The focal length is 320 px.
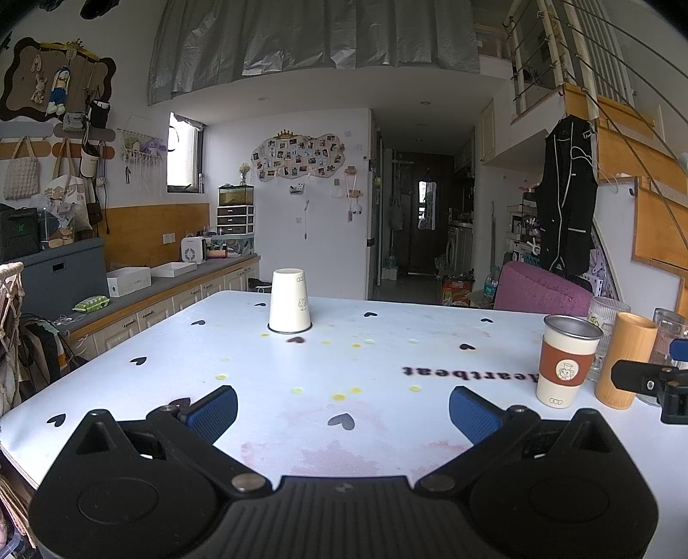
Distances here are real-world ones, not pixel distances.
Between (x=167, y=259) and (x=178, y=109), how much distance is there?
1.346m

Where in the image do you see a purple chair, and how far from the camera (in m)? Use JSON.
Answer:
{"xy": [542, 290], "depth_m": 1.026}

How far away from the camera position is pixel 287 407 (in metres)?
0.343

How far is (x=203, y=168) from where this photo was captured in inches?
112.19

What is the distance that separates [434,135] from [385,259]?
5.999ft

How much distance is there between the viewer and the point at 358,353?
48.2cm

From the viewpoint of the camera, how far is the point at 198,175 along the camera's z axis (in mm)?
2806

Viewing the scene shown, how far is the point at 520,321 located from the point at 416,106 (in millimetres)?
2462

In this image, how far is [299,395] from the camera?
368 mm

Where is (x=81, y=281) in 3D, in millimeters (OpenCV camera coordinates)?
(-1351, -163, 1248)

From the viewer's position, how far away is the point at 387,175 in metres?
4.204

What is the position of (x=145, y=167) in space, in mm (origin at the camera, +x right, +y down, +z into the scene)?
(-1557, -1155, 1994)

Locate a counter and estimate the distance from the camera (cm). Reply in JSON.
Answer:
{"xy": [142, 293], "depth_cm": 160.6}

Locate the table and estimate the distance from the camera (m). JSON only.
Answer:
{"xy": [387, 336], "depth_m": 0.551}

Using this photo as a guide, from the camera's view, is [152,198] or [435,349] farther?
[152,198]

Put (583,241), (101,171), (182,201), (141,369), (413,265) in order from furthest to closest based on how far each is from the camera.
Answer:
(413,265), (182,201), (101,171), (583,241), (141,369)

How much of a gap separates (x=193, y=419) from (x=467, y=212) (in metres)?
4.303

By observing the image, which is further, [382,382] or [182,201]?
[182,201]

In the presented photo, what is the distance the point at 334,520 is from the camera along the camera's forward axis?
0.046 meters

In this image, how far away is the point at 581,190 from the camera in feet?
2.833

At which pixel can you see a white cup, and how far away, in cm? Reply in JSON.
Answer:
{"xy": [289, 301], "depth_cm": 54.1}
